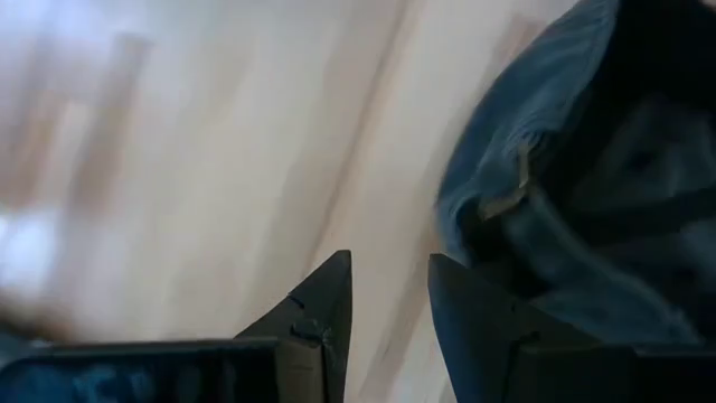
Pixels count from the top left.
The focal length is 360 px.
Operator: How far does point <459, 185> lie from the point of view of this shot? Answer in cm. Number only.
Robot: 18.6
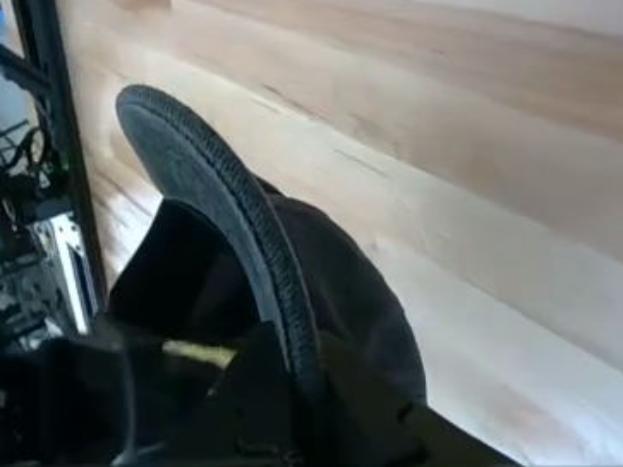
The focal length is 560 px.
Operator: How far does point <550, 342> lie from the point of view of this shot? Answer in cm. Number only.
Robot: 25.7
